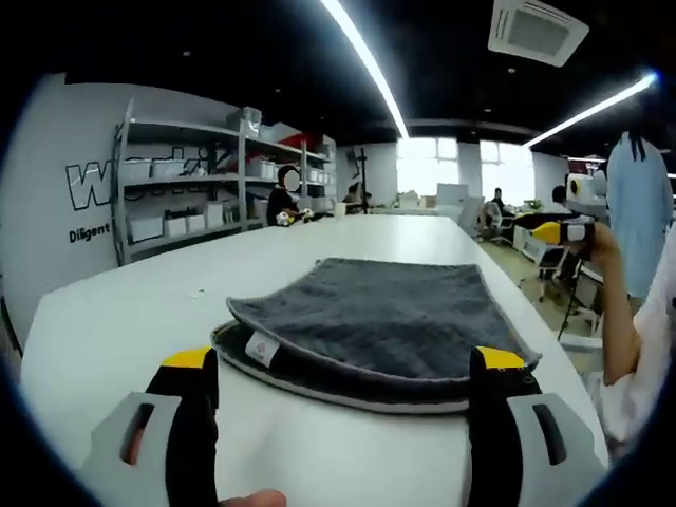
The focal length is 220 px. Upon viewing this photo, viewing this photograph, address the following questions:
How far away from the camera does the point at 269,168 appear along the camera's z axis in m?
2.915

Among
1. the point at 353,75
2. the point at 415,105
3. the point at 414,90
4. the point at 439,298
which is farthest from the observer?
the point at 415,105

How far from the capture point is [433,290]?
323 millimetres

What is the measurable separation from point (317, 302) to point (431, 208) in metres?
3.722

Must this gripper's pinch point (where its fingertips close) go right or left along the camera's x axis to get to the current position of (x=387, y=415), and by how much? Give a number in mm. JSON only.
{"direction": "right", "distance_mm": 37}

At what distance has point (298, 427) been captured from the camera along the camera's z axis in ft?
0.416

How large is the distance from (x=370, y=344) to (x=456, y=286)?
212 mm

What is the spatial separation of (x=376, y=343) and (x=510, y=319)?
0.211 m

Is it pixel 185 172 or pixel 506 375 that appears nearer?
pixel 506 375

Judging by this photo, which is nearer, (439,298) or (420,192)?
(439,298)

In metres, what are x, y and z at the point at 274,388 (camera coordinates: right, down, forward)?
(-0.060, 0.120, 0.167)

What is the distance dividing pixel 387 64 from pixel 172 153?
10.529 ft

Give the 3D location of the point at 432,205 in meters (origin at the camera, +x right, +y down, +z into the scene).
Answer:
(1.628, -0.859, 3.729)

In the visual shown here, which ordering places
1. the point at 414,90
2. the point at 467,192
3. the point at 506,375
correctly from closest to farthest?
the point at 506,375 → the point at 414,90 → the point at 467,192

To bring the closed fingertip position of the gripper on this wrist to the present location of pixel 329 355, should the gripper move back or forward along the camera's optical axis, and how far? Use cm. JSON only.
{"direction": "forward", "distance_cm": 6.0}

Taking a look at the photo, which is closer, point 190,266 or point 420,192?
point 190,266

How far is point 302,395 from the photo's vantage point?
16.0 centimetres

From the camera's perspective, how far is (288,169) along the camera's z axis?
2.275 metres

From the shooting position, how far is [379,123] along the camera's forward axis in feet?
15.923

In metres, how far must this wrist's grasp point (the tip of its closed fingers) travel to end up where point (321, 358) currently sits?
0.058

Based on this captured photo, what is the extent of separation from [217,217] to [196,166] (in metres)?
0.793

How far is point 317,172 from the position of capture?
423.4cm

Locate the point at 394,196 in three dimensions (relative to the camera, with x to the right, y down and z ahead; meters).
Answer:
(1.468, -1.568, 5.990)

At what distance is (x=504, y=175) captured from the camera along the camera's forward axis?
458.8cm

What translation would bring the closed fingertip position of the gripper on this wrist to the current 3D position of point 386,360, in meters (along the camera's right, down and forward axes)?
(0.041, 0.042, 0.051)

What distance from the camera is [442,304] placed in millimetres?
274

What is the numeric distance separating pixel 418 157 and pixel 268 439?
6.441 m
